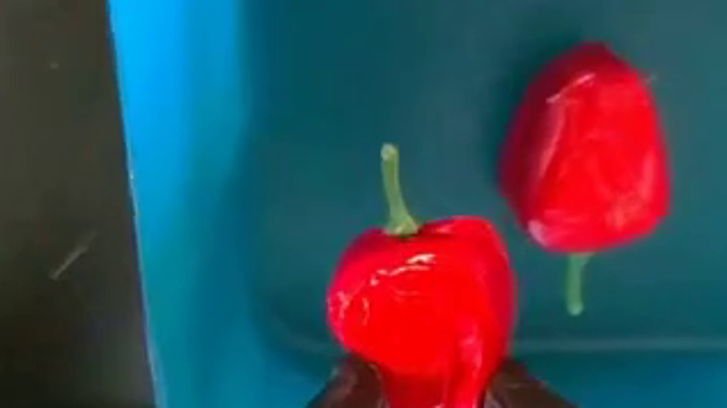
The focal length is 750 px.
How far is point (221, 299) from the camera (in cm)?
14.1
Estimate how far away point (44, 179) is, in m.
0.155
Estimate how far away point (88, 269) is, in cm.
16.5
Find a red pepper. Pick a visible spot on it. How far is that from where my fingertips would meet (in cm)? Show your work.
Where the fingertips would meet: pixel (436, 397), depth ≈ 11.0 cm
Red pepper: pixel (420, 294), depth ≈ 9.9 cm
Forward = object depth - fingertip depth = 9.9 - 11.0 = -1.1 cm
Right of the fingertips ≈ -0.3 cm
Down from the fingertips ≈ -1.5 cm
Total distance = √(forward² + right² + down²) = √((-1.1)² + (-0.3)² + (-1.5)²) = 1.9 cm
